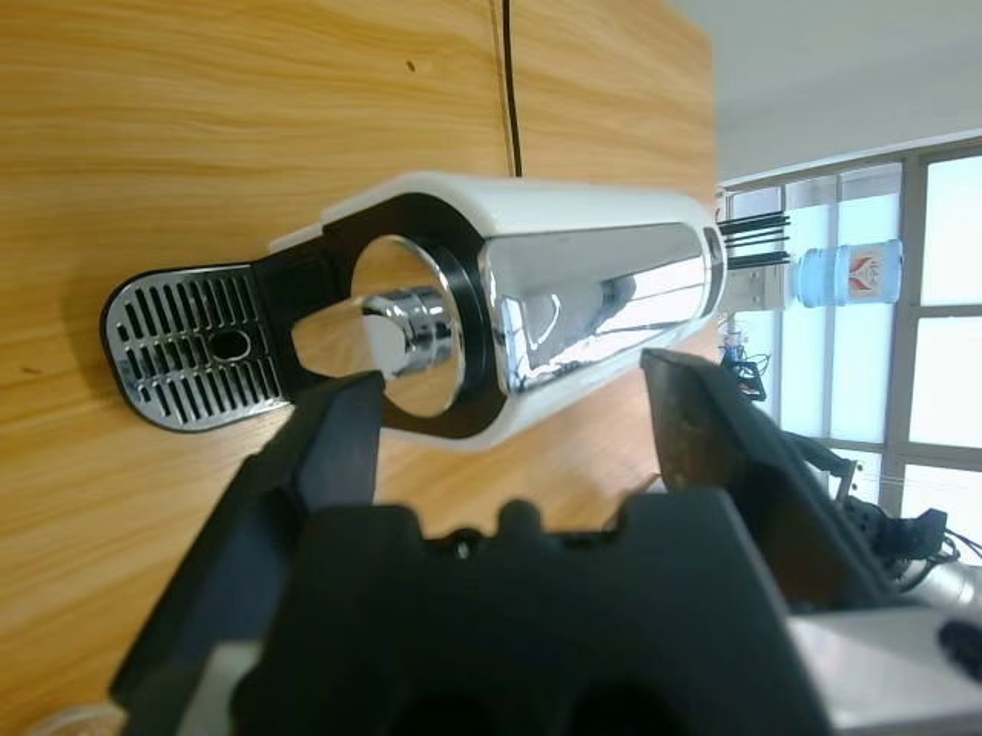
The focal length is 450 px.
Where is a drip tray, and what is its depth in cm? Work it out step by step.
Pixel: (186, 330)
Opposite edges: (169, 271), (211, 428)
Apparent size = √((211 − 169)² + (428 − 271)²) = 163 px
True size ≈ 8.3 cm
Depth = focal length × true size / apparent size = 450 × 8.3 / 163 = 22.9 cm
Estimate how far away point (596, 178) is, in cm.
56.2
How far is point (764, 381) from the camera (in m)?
2.601
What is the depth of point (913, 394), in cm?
220.6
